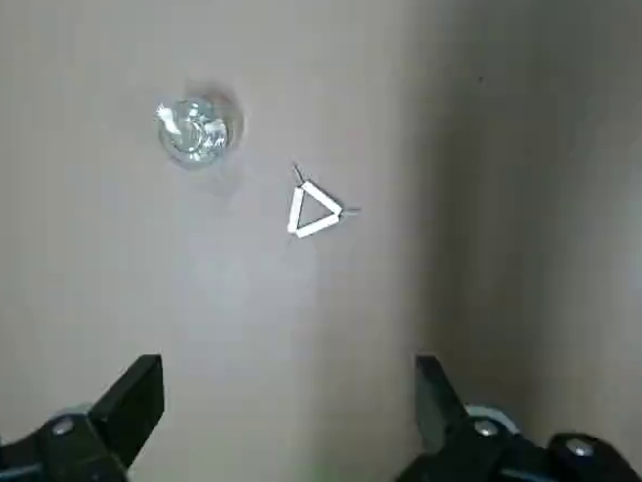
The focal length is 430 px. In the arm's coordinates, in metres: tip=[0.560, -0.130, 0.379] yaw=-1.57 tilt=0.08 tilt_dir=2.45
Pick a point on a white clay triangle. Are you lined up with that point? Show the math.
White clay triangle: at (312, 211)
Where the gripper would land: (328, 206)
Error right in the picture ≈ -0.020 m
Error up in the picture ≈ -0.007 m
Picture right, in the arm's axes = (cos(yaw), sin(yaw)) = (cos(-1.57), sin(-1.57)) = (0.001, -1.000)
Picture up, in the arm's axes = (-sin(yaw), cos(yaw)) = (1.000, 0.001)
Move = error right × picture right + error up × picture up = -0.020 × (0.001, -1.000) + (-0.007) × (1.000, 0.001) = (-0.007, 0.020) m
Goal = tip + move = (0.560, -0.130) + (-0.007, 0.020) = (0.553, -0.110) m
Length of the move = √((-0.007)² + 0.020²) = 0.021 m
Lined up (within 0.02 m)? 0.021 ≥ 0.02, so no
